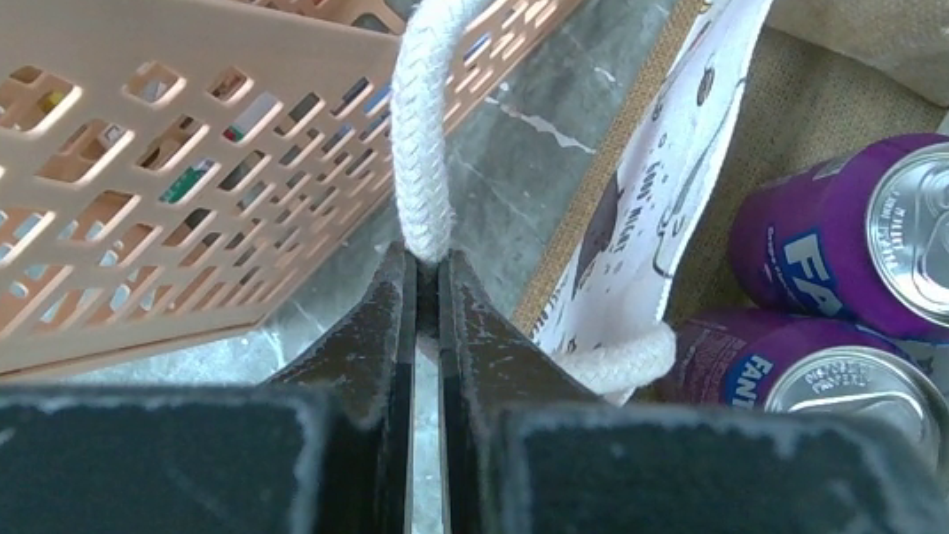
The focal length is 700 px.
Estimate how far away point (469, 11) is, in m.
0.125
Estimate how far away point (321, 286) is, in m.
0.326
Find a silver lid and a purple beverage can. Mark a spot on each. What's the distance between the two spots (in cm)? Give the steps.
Silver lid: pixel (941, 203), depth ≈ 19.8 cm
Purple beverage can: pixel (886, 236), depth ≈ 19.9 cm
Gap across the image ≈ 1.8 cm
Depth gap = 19.9 − 19.8 = 0.1 cm
Distance = √(gap across the image² + depth gap²) = √(1.8² + 0.1²) = 1.8 cm
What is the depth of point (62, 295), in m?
0.152
